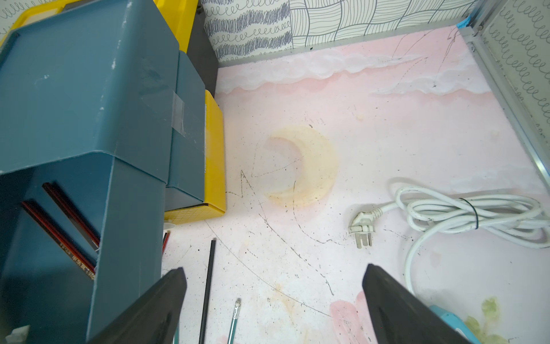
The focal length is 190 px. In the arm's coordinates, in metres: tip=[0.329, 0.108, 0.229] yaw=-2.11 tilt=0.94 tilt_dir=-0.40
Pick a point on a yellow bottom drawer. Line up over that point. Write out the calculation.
Yellow bottom drawer: at (214, 149)
Going straight down, the gripper lands at: (298, 274)
Gap right in the image ≈ -0.130 m
Gap up in the image ≈ 0.177 m
Image right, in the arm's axes = (cos(yaw), sin(yaw)) = (cos(-2.11), sin(-2.11)) = (-0.513, -0.858)
Image up, in the arm's axes = (-sin(yaw), cos(yaw)) = (0.858, -0.513)
Move = gap right × image right + gap up × image up = -0.130 × (-0.513, -0.858) + 0.177 × (0.858, -0.513) = (0.219, 0.021) m
Goal = tip + move = (0.329, 0.108) + (0.219, 0.021) = (0.548, 0.129) m
Distance to move = √(0.219² + 0.021²) = 0.220 m
Lined up before moving (within 0.02 m)? 0.220 ≥ 0.02, so no
